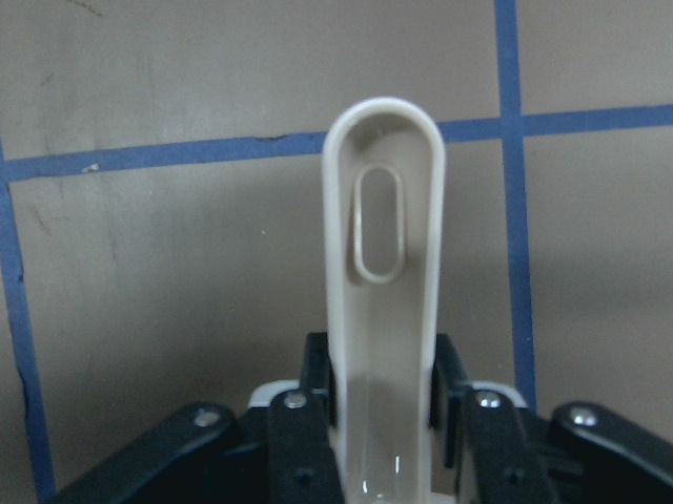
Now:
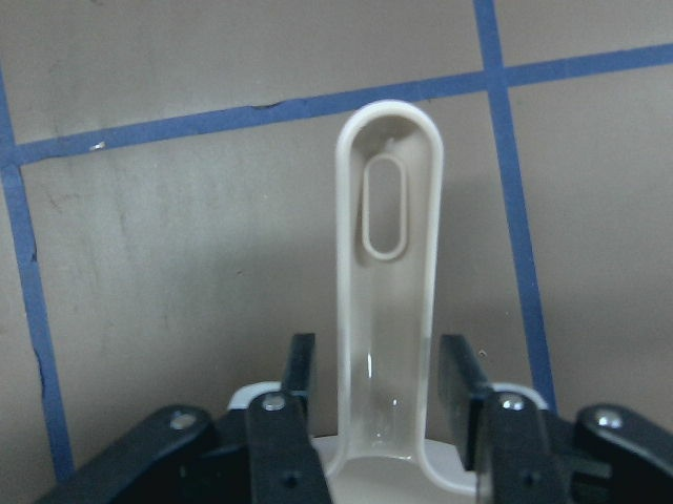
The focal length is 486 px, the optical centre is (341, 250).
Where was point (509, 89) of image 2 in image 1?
[525, 139]
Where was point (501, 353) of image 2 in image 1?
hidden
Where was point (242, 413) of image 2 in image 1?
on the gripper
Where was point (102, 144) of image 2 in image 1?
[96, 166]
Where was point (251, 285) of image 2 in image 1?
[243, 322]
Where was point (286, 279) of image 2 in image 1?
[279, 319]
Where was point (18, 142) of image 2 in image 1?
[7, 158]
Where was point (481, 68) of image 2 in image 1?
[497, 115]
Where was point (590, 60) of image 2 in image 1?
[611, 114]
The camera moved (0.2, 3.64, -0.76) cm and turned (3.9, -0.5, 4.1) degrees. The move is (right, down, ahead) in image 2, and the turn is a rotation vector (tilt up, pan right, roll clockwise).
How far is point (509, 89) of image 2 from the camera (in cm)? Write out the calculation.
Same point in image 1: (525, 139)
Lens distortion: small
Without the rotation = (525, 139) rotated by (-3.9, 0.5, -4.1) degrees = (520, 160)
Disparity in y = 160 - 89 = 71 px
Pixels from centre = 160 - 250 = -90 px
Depth = (focal length * move down - pixels from centre * move ahead) / disparity = (486 * 3.64 - (-90) * (-0.76)) / 71 = (1769.04 - 68.4) / 71 = 1700.64 / 71 = 24.0 cm
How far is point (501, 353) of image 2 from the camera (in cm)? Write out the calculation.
Same point in image 1: hidden, so can't triangulate
Estimated depth ~ 23.6 cm
